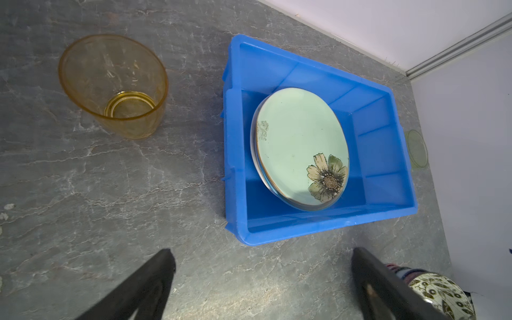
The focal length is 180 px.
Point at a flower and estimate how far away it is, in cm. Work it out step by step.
Location: (331, 182)
Edges: (307, 167), (342, 187)
Size in the image = √((342 - 307)² + (187 - 167)²) = 40 px
Actual size ≈ 7.3 cm
Depth = focal length · actual size / size in the image = 180 · 7.3 / 40 = 32.9 cm
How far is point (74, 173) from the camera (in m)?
0.21
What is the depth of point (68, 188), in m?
0.21
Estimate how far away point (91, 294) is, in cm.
19.9
